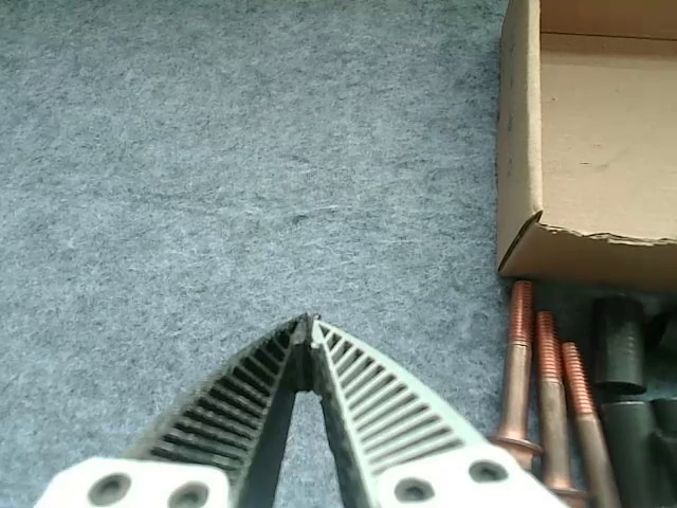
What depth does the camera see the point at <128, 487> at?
7.3cm
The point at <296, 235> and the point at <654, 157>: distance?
17.1cm
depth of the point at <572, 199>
21.7cm
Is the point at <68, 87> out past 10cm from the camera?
Yep
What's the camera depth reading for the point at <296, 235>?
22.5cm
